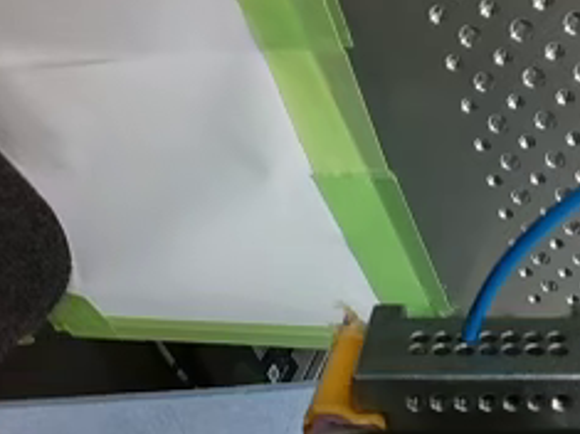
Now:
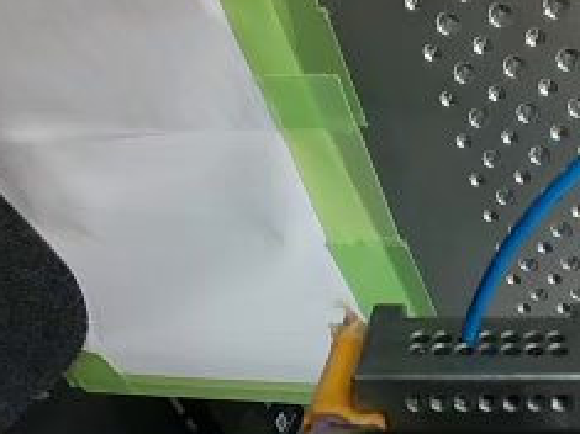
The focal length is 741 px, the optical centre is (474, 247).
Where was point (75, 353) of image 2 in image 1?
[59, 296]
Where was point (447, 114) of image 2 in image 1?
[437, 33]
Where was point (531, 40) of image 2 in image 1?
out of view
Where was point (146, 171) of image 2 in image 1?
[124, 100]
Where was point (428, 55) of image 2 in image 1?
out of view
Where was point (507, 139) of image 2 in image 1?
[499, 60]
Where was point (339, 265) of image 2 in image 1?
[326, 199]
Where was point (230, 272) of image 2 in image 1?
[214, 208]
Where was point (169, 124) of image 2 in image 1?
[145, 48]
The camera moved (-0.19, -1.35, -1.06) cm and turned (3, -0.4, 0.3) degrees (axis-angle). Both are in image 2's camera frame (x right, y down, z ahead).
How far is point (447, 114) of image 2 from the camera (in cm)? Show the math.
Same point in image 1: (437, 33)
Lens distortion: small
Corrected for the turn = (437, 33) rotated by (-3, 0.4, -0.3) degrees = (442, 75)
Disparity in y = 75 - 114 = -39 px
Pixels from centre = 75 - 247 = -172 px
Depth = (focal length * move down - pixels from centre * move ahead) / disparity = (741 * (-1.35) - (-172) * (-1.06)) / (-39) = (-1000.35 - 182.32) / (-39) = -1182.67 / (-39) = 30.3 cm
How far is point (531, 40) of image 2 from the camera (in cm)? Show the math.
Same point in image 1: out of view, so can't triangulate
Depth by eye ≈ 26.7 cm
